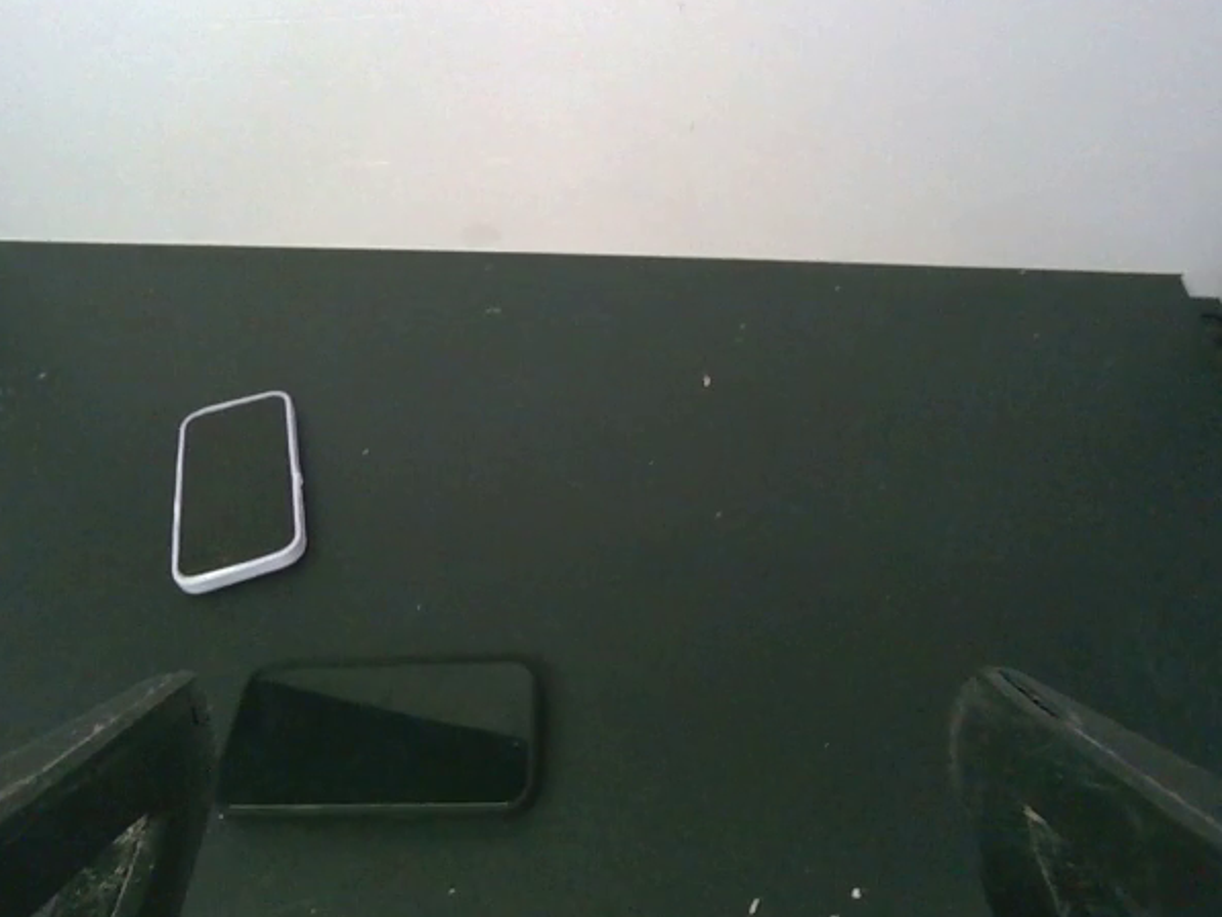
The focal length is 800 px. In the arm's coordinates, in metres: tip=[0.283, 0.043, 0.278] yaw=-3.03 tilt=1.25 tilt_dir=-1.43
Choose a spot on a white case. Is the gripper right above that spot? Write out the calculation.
White case: at (224, 576)
Going straight down, the gripper lands: below the image
Offset right in the image ≈ -0.228 m
Offset up in the image ≈ 0.222 m
Image right, in the arm's axes = (cos(yaw), sin(yaw)) = (cos(-3.03), sin(-3.03)) = (-0.994, -0.111)
Image up, in the arm's axes = (-sin(yaw), cos(yaw)) = (0.111, -0.994)
Move = offset right × image right + offset up × image up = -0.228 × (-0.994, -0.111) + 0.222 × (0.111, -0.994) = (0.251, -0.195) m
Target = tip + move = (0.283, 0.043) + (0.251, -0.195) = (0.534, -0.152) m
Length of the move = √(0.251² + (-0.195)²) = 0.318 m
Lined up (within 0.02 m)? 0.318 ≥ 0.02, so no
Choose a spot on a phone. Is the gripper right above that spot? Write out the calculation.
Phone: at (236, 529)
Going straight down, the gripper lands: below the image
Offset right in the image ≈ -0.234 m
Offset up in the image ≈ 0.260 m
Image right, in the arm's axes = (cos(yaw), sin(yaw)) = (cos(-3.03), sin(-3.03)) = (-0.994, -0.111)
Image up, in the arm's axes = (-sin(yaw), cos(yaw)) = (0.111, -0.994)
Move = offset right × image right + offset up × image up = -0.234 × (-0.994, -0.111) + 0.260 × (0.111, -0.994) = (0.261, -0.232) m
Target = tip + move = (0.283, 0.043) + (0.261, -0.232) = (0.544, -0.189) m
Length of the move = √(0.261² + (-0.232)²) = 0.349 m
Lined up (within 0.02 m)? 0.349 ≥ 0.02, so no
